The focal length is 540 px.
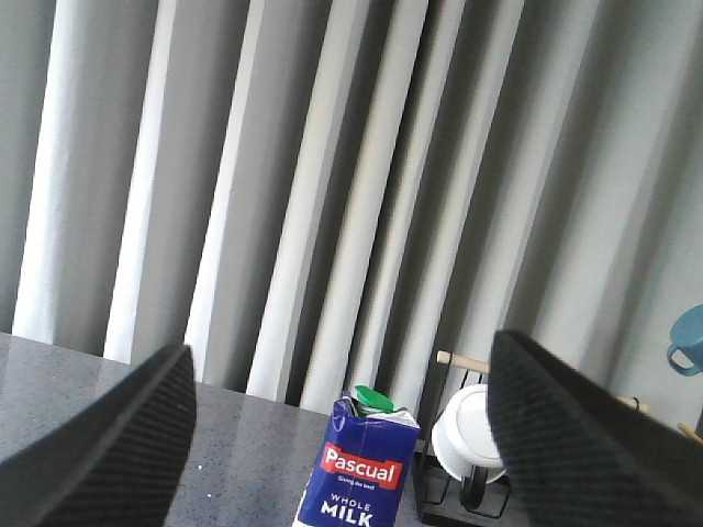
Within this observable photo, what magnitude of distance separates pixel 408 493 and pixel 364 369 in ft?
0.612

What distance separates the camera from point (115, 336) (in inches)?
31.90

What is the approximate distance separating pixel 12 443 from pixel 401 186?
1.776ft

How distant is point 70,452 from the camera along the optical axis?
0.072 meters

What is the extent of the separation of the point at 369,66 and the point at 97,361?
1.899ft

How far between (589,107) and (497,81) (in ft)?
0.430

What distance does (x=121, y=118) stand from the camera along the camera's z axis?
78.6 centimetres

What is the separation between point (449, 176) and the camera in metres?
0.736

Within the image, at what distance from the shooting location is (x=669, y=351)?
70.1 cm

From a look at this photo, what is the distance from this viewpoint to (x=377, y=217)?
75.2cm

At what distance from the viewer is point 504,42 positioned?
26.62 inches

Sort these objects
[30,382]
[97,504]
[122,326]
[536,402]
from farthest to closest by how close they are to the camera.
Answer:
1. [122,326]
2. [30,382]
3. [536,402]
4. [97,504]

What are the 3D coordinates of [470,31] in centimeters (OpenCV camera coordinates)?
(15.2, -26.7, 69.5)

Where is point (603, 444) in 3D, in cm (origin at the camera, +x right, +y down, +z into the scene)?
(3.4, 2.8, 7.3)

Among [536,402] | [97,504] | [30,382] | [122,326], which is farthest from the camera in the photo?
[122,326]

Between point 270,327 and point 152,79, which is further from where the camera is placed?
point 270,327

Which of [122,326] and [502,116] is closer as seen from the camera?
[502,116]

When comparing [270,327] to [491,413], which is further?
[270,327]

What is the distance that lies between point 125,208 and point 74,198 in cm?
7.2

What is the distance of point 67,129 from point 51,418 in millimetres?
383

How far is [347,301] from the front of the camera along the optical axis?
0.776 meters

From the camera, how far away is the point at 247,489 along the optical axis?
59.5cm

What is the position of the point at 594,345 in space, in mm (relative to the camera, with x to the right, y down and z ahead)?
(338, 148, 755)
